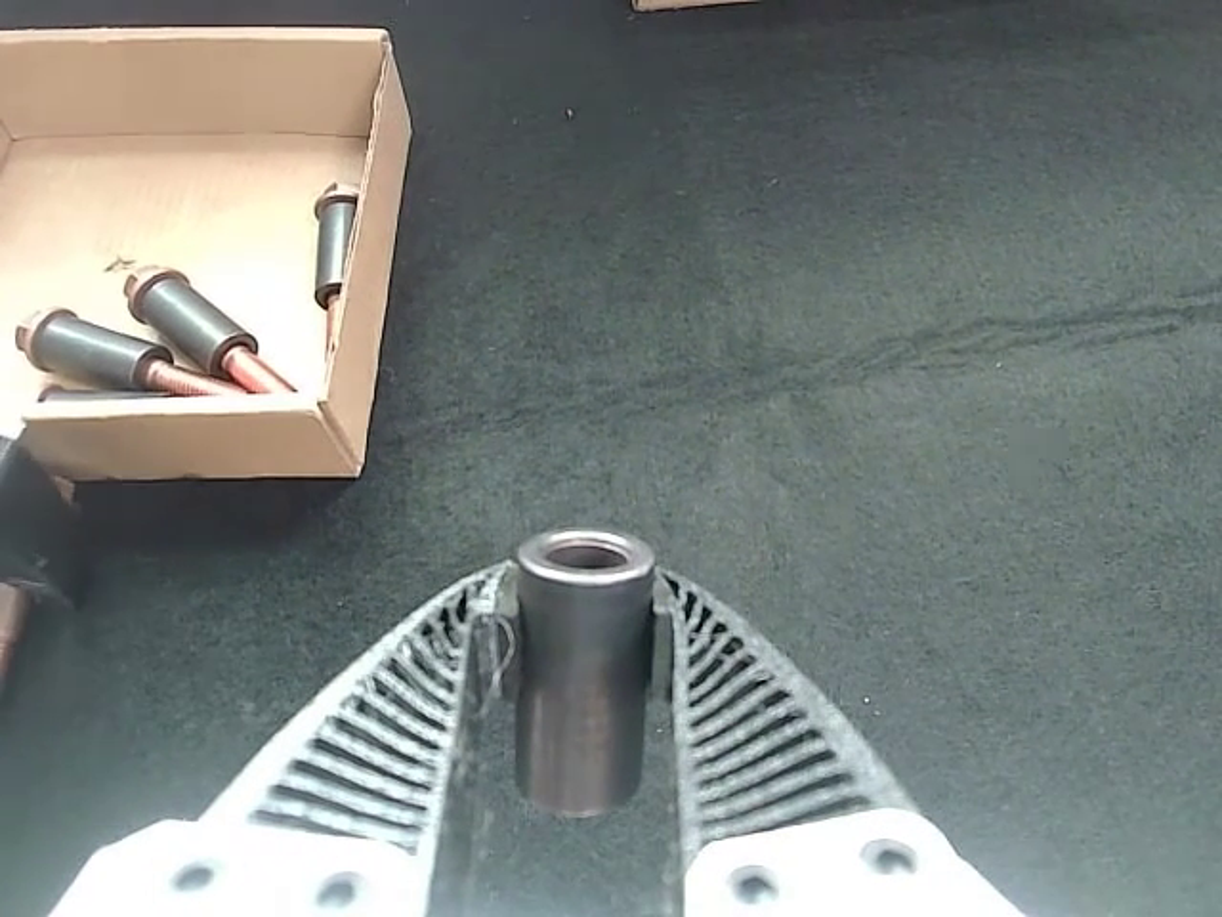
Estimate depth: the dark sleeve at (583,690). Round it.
About 12 centimetres.
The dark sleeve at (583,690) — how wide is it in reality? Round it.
About 2 centimetres.
